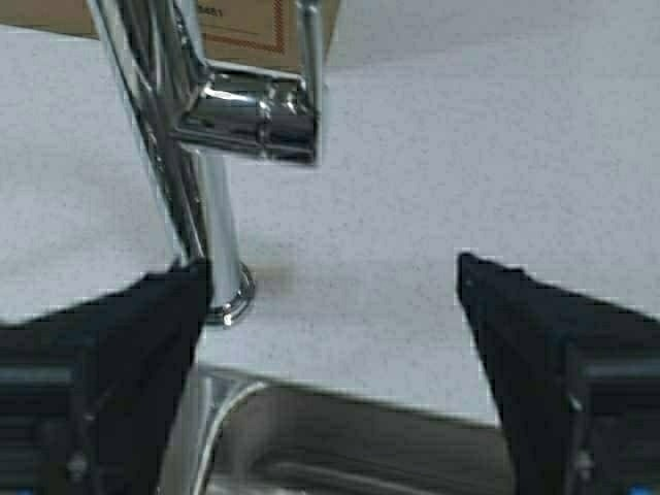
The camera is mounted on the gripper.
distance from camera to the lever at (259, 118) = 32.1 centimetres
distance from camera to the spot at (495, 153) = 59.1 centimetres
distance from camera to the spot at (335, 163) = 57.3 centimetres
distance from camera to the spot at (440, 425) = 46.1 centimetres
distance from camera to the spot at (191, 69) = 32.0 centimetres
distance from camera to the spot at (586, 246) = 54.0 centimetres
